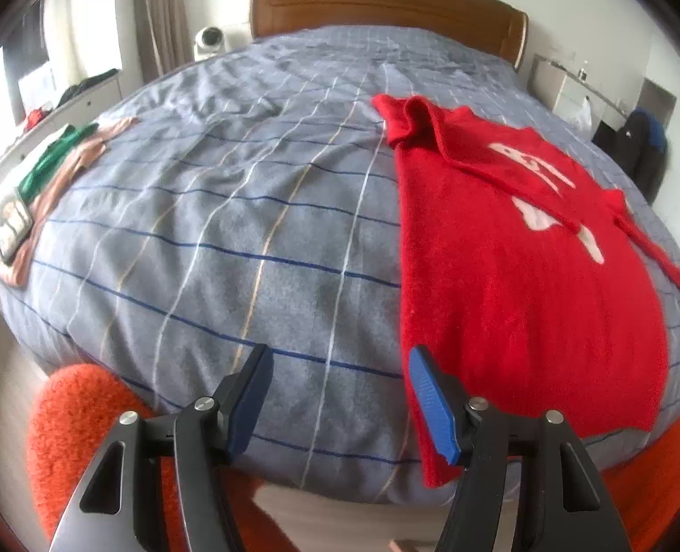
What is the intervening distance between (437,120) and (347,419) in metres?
0.255

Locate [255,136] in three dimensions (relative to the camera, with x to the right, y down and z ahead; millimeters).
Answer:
(-88, -147, 253)

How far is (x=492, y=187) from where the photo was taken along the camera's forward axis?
0.214 meters

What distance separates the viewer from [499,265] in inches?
6.24

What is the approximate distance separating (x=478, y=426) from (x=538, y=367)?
0.325 feet

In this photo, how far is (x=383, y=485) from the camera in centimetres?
11.9

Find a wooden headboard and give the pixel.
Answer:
(386, 6)

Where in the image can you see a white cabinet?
(578, 91)

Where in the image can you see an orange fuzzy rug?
(79,425)

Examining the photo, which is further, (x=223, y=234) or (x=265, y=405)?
(x=223, y=234)

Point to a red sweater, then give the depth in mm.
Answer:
(520,260), 162 mm

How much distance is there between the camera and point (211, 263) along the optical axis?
154mm

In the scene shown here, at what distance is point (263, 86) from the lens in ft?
1.259

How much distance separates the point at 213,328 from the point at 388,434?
0.108 meters

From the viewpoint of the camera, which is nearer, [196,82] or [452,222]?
[452,222]

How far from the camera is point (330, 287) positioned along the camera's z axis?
0.492ft

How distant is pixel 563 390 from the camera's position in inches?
4.60

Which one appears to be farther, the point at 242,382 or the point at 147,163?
the point at 147,163

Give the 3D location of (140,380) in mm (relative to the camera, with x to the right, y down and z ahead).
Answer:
(-113, 59, 117)

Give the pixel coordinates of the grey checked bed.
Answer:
(235, 233)

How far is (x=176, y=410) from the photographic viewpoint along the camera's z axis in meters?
0.117

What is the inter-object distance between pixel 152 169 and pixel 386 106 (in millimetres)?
273
